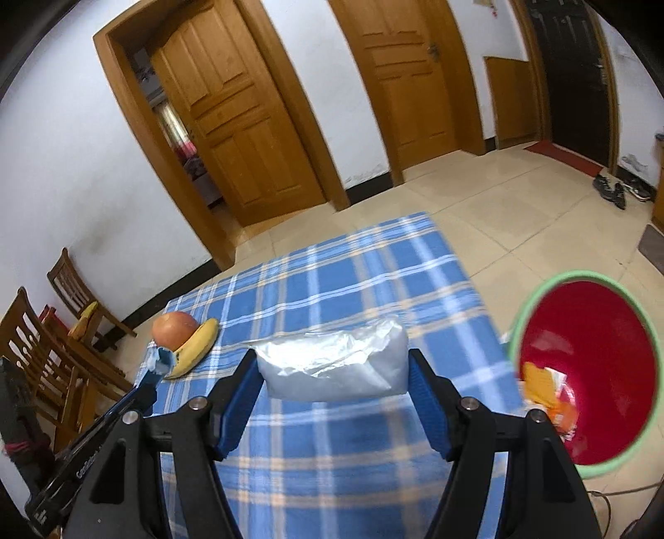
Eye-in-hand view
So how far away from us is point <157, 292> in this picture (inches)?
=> 61.2
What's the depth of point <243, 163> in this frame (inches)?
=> 63.8
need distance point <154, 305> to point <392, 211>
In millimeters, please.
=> 1824
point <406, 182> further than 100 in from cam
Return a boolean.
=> False
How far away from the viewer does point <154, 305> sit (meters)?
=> 1.598
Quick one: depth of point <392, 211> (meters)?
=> 1.450
